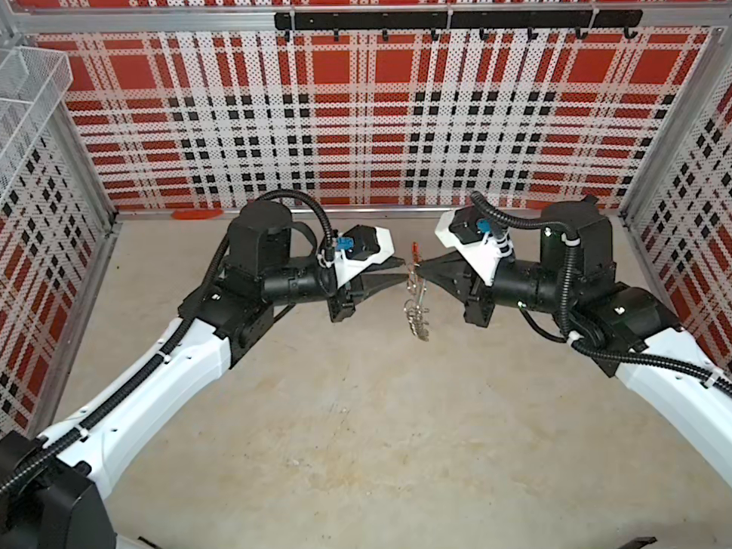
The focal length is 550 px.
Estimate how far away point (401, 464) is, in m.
0.883
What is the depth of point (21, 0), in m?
0.913
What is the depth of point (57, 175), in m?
1.105
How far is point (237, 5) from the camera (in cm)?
92.6
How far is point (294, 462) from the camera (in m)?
0.884
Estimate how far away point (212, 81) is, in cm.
104.5
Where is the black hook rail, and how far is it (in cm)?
(435, 22), 91.1 cm
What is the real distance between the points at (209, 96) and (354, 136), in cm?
29.9
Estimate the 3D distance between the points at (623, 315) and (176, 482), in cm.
70.1
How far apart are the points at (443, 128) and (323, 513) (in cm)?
76.7
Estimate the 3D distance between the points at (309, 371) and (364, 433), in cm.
15.1
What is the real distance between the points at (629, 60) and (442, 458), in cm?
78.1
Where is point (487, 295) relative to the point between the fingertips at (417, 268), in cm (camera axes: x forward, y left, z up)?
-6.9, -7.2, -3.1
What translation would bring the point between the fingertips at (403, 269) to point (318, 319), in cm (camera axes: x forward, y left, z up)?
-1.1, 10.8, -6.4
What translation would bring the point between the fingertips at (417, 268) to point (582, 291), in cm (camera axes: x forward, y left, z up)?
-14.4, -14.9, -2.3
